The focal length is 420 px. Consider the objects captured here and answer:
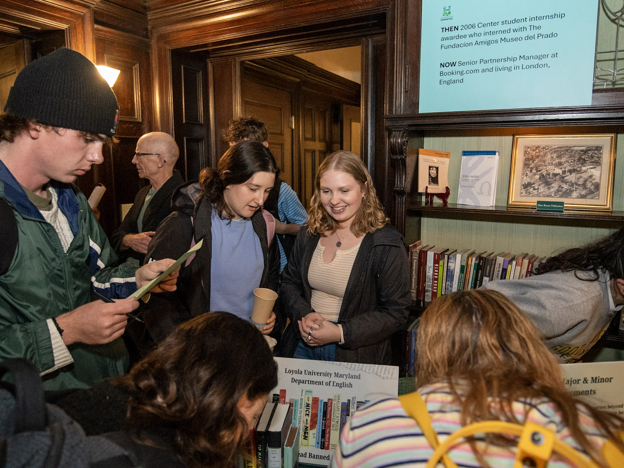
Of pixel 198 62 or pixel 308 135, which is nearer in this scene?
pixel 198 62

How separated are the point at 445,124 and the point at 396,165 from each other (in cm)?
31

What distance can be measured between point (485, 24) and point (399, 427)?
6.29 feet

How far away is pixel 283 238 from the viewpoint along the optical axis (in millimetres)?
2560

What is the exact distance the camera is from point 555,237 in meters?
2.22

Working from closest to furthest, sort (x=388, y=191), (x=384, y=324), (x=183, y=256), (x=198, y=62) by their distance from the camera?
(x=183, y=256) < (x=384, y=324) < (x=388, y=191) < (x=198, y=62)

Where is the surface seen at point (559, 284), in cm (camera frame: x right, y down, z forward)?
(88, 18, 148)

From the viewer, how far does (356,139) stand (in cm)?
537

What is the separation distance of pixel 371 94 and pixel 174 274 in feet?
5.36

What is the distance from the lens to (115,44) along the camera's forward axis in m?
2.91

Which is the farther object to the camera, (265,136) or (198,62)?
(198,62)

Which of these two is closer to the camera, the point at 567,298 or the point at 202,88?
the point at 567,298

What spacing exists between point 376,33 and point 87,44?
182 cm

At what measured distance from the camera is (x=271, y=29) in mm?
2595

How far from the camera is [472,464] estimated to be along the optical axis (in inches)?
25.3

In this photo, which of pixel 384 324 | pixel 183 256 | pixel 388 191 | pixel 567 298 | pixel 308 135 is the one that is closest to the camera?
pixel 183 256

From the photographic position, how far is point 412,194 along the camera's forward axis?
226 centimetres

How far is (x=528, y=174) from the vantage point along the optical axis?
2184 millimetres

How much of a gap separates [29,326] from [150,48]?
8.67 ft

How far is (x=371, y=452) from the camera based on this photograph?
2.37 feet

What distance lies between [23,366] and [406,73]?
2.06m

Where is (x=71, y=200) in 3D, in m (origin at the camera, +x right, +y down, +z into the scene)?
(-0.79, -0.11, 1.39)

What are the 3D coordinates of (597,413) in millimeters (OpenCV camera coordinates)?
(459, 289, 666)
